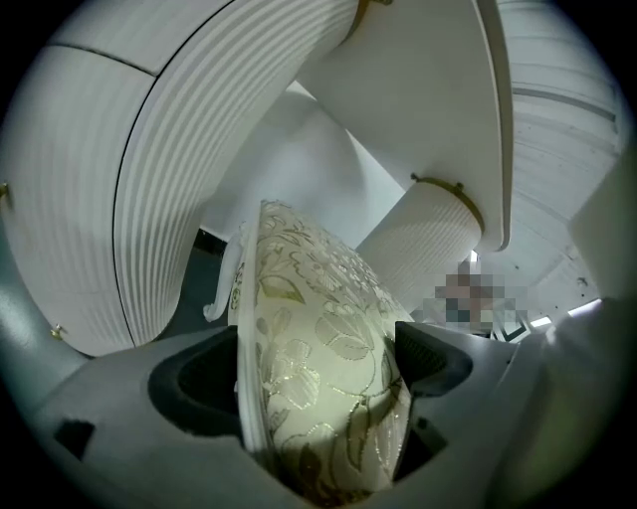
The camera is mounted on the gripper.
### How far is the surface at (193,214) from where the picture was taken? Tell me briefly.
The depth is 19.3 centimetres.

### What distance separates the surface at (361,168) from the camera? Tell me briefly.
It's roughly 58.1 centimetres from the lens.

### The surface at (321,162) vs the surface at (394,221), which is nearer the lens? Tell me briefly.
The surface at (394,221) is the nearer one.

